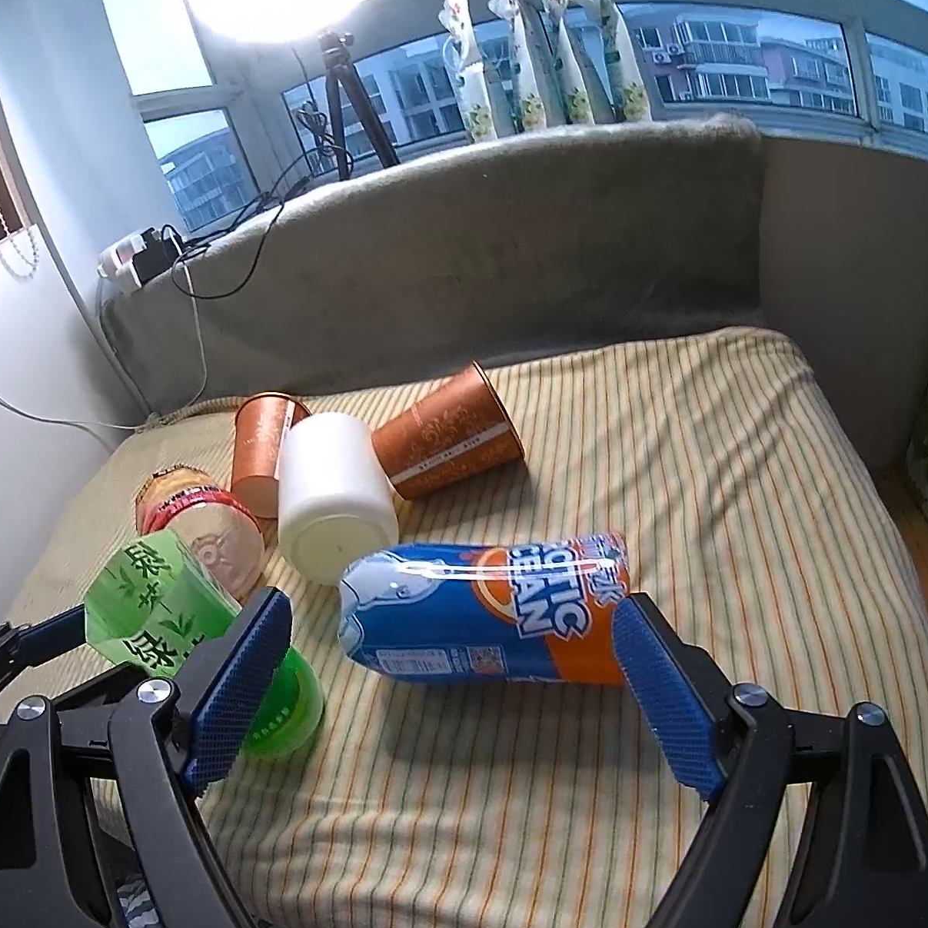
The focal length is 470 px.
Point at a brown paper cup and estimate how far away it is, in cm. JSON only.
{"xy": [455, 433], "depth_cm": 28.4}
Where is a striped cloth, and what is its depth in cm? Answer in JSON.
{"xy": [468, 832], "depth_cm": 15.3}
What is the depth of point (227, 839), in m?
0.16
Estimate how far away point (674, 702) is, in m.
0.07
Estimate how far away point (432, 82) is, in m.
0.86
